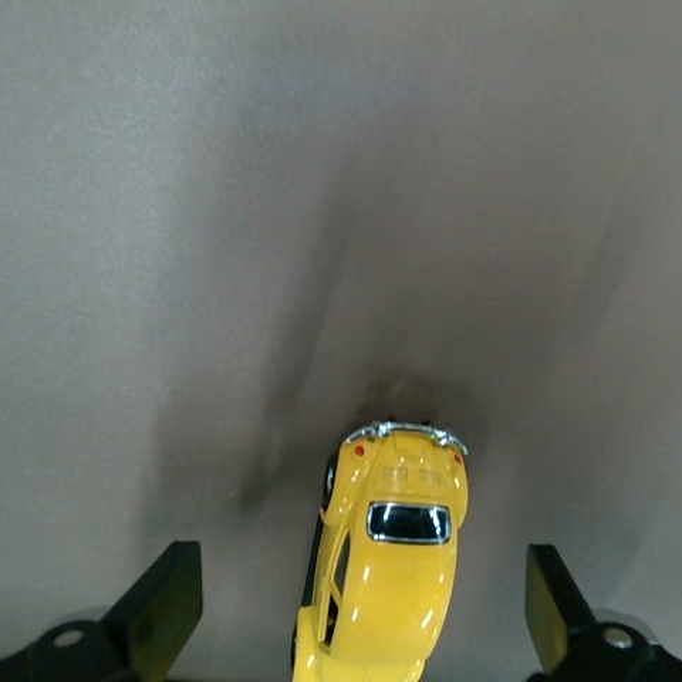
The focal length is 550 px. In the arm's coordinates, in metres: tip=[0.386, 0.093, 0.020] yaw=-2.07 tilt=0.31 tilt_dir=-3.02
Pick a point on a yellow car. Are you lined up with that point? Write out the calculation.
Yellow car: at (385, 547)
Where the gripper would land: (366, 555)
Error right in the image ≈ 0.004 m
Error up in the image ≈ 0.009 m
Image right, in the arm's axes = (cos(yaw), sin(yaw)) = (cos(-2.07), sin(-2.07)) = (-0.479, -0.878)
Image up, in the arm's axes = (-sin(yaw), cos(yaw)) = (0.878, -0.479)
Move = error right × image right + error up × image up = 0.004 × (-0.479, -0.878) + 0.009 × (0.878, -0.479) = (0.006, -0.008) m
Goal = tip + move = (0.386, 0.093) + (0.006, -0.008) = (0.392, 0.085) m
Length of the move = √(0.006² + (-0.008)²) = 0.010 m
Lined up (within 0.02 m)? 0.010 < 0.02, so yes
